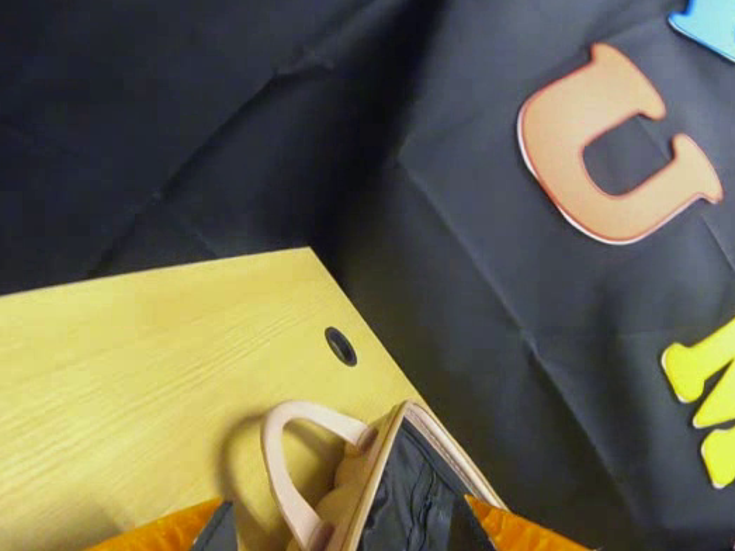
Operator: Tell me how far into the scene the tabletop at (24, 401) sits, measured from the camera.
A) 239 mm
B) 154 mm
Robot: B
Operator: Camera-to-point at (392, 293) range?
A) 329 mm
B) 617 mm
Robot: B
Operator: Which is farther from the spot the photo was taken from, the point at (134, 41) or the point at (103, 406)?
A) the point at (134, 41)
B) the point at (103, 406)
Robot: A
Operator: distance from camera to the point at (94, 68)?
A) 414 mm
B) 43 mm
C) 195 mm
D) 92 mm
Robot: A
Operator: Depth to the point at (96, 359), please.
A) 345 mm
B) 572 mm
C) 208 mm
D) 126 mm
Robot: C
